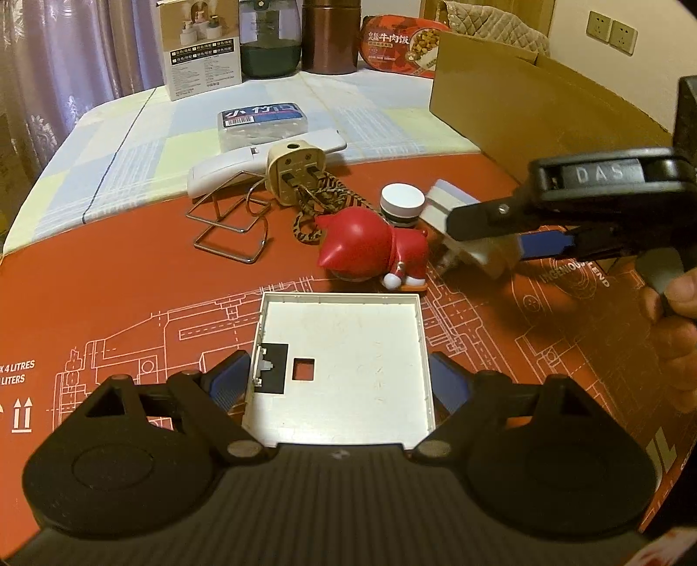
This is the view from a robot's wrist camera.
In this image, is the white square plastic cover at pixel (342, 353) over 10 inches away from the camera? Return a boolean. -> False
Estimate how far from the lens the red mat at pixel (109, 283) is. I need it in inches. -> About 7.7 inches
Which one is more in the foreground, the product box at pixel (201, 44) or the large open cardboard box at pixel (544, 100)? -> The large open cardboard box
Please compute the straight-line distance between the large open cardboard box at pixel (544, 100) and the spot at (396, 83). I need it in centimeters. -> About 34.4 centimeters
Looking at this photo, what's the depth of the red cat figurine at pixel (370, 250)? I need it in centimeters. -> About 17.8 centimeters
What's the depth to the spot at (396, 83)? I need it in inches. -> About 19.9 inches
